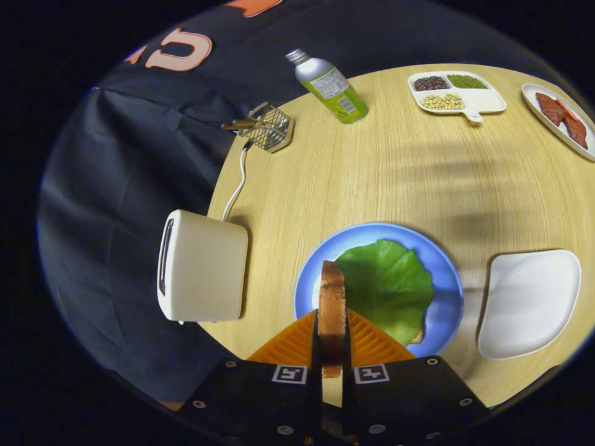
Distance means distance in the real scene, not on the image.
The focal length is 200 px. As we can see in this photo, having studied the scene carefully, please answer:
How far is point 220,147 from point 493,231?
1.08 metres

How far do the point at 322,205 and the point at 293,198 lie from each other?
0.229ft

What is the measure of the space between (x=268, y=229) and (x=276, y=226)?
0.02m

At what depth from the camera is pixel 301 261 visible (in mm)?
307

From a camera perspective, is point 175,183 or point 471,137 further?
point 175,183

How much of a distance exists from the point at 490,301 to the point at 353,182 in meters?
0.25

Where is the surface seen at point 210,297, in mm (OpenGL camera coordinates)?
(-162, -148, -319)

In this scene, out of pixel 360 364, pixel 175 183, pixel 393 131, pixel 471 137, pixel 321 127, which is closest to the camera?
pixel 360 364

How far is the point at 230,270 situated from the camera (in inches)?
14.06

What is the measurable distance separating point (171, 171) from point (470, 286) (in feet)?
3.54

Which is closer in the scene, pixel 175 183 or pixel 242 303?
pixel 242 303

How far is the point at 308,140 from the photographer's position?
1.261ft

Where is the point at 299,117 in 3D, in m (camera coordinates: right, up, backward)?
(-0.007, 0.303, -0.447)

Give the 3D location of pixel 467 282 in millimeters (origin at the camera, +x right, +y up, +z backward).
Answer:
(172, -71, -147)

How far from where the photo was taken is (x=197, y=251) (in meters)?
0.31

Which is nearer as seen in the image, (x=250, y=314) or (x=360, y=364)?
(x=360, y=364)

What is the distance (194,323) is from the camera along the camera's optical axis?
683 millimetres

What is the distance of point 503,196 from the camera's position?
13.5 centimetres

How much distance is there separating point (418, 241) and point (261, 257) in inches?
10.87

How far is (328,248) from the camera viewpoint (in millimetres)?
250

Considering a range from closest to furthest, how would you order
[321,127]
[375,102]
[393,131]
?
[393,131] → [375,102] → [321,127]

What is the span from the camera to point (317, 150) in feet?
1.17

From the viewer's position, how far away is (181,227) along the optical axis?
0.30 m
